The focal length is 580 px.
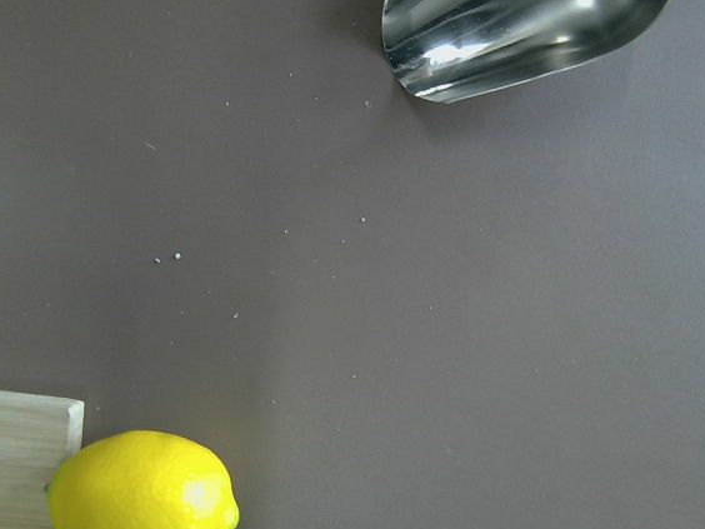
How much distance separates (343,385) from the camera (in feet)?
1.085

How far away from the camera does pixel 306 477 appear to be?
33.4 cm

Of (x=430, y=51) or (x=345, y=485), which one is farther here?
(x=345, y=485)

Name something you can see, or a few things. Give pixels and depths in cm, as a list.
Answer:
- metal scoop (520,14): 29.8 cm

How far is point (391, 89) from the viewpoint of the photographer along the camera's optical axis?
0.320 meters

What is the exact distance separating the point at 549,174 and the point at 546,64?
6.1 cm

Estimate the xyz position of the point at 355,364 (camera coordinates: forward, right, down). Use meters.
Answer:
(0.330, 0.002, 0.057)

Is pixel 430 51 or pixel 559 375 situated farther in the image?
pixel 559 375

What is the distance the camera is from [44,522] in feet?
1.045

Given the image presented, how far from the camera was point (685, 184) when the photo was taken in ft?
1.068

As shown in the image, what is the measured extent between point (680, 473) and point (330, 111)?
294 millimetres

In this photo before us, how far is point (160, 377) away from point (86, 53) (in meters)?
0.182

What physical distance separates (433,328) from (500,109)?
5.10 inches

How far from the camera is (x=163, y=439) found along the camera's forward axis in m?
0.300

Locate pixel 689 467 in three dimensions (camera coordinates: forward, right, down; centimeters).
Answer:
(33.7, 20.0, 12.0)

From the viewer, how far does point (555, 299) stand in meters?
0.329

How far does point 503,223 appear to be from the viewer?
0.326 metres
